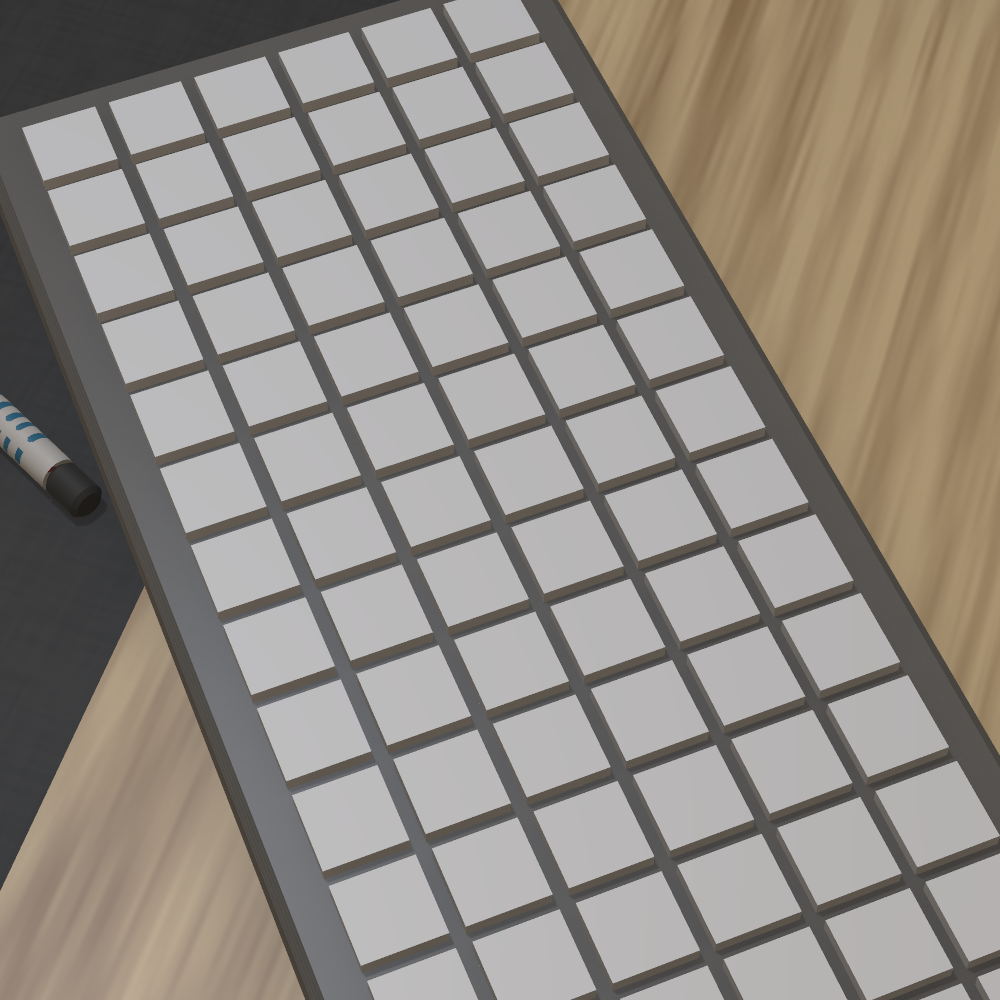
Is the keyboard located at column 496, row 534 more distant from the camera than 900 millimeters?
No

I want the depth gap: how far behind the spot at column 942, row 777 is the spot at column 878, row 222? Roughly is fine.
About 95 millimeters

is the spot at column 223, row 356 closer than 200 millimeters to the camera
No

Can you tell me which is farther away, the spot at column 54, row 61 or the spot at column 376, row 670?
The spot at column 54, row 61

Would you say the spot at column 574, row 872 sits under 200 millimeters away from the camera?
No

The spot at column 206, row 944 — depth? Roughly is fine.
About 463 millimeters

How much is the distance from the keyboard located at column 496, row 534 to the spot at column 54, row 61? Roughly is fine.
About 174 millimeters

